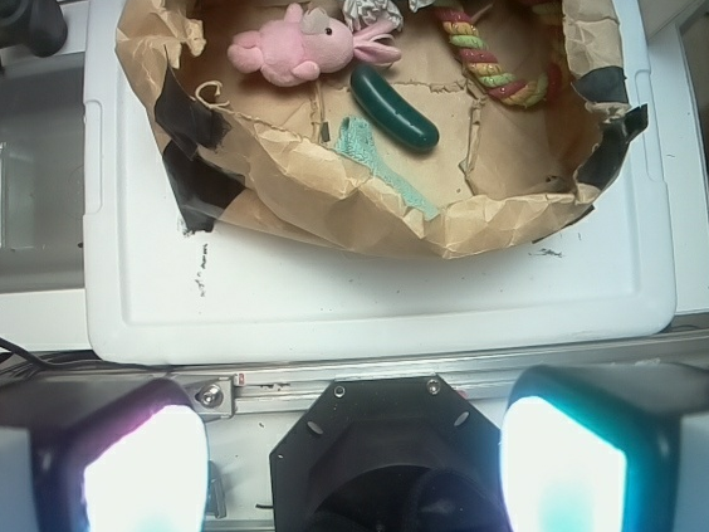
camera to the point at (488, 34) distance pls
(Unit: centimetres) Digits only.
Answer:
28
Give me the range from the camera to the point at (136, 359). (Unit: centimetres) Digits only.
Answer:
28
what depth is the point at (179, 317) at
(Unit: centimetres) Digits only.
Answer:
28
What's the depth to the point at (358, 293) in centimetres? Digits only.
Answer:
28
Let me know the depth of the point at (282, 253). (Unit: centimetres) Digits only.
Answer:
28
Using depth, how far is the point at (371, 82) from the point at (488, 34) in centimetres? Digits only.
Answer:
9
